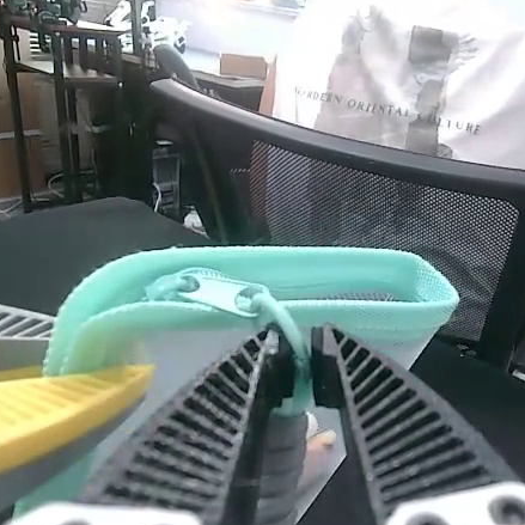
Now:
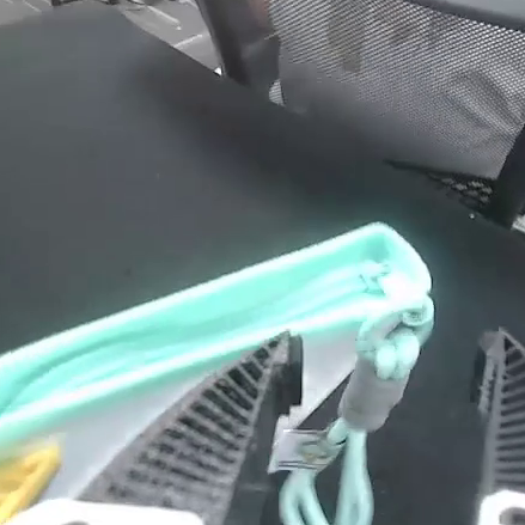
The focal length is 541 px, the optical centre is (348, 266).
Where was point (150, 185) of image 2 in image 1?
hidden
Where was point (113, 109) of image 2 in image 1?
hidden
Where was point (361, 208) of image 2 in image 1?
hidden
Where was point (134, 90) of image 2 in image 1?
hidden
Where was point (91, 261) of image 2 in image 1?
hidden
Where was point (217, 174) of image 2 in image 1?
hidden
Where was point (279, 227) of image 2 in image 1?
hidden
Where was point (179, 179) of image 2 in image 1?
hidden
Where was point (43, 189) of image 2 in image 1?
hidden
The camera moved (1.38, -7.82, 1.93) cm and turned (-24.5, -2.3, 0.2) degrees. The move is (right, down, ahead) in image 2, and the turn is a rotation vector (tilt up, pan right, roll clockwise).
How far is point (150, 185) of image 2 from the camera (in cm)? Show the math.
Match in image 1: hidden, so can't triangulate
Depth ≈ 45.0 cm
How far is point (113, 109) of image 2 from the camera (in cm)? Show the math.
Match in image 1: hidden, so can't triangulate
Depth ≈ 50.7 cm
